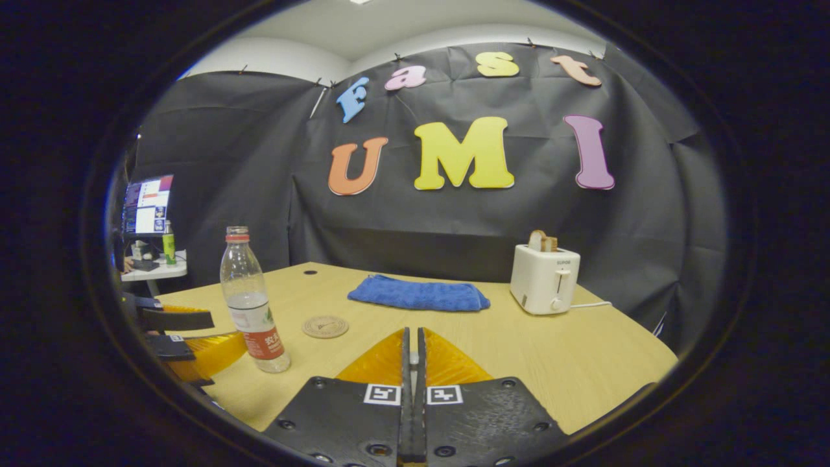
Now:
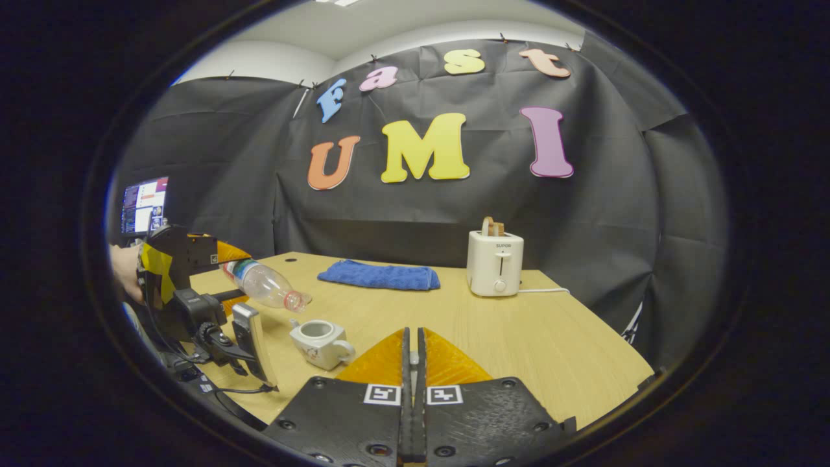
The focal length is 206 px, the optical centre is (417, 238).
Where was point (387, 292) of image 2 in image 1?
[434, 315]
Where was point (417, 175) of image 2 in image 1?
[456, 182]
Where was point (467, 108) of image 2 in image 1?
[507, 113]
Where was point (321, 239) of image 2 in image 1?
[343, 248]
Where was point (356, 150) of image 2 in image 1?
[383, 153]
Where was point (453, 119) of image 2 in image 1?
[494, 123]
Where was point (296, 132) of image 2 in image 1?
[314, 132]
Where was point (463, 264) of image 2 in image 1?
[505, 279]
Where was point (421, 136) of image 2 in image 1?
[460, 140]
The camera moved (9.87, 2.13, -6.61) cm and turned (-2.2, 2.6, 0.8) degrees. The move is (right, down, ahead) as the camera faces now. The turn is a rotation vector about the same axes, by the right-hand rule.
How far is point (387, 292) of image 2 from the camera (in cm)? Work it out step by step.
In image 1: (434, 315)
Lens distortion: too large to triangulate
Estimated depth ≈ 51.0 cm
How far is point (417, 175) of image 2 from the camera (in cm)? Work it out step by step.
In image 1: (456, 182)
Lens distortion: too large to triangulate
Estimated depth ≈ 72.7 cm
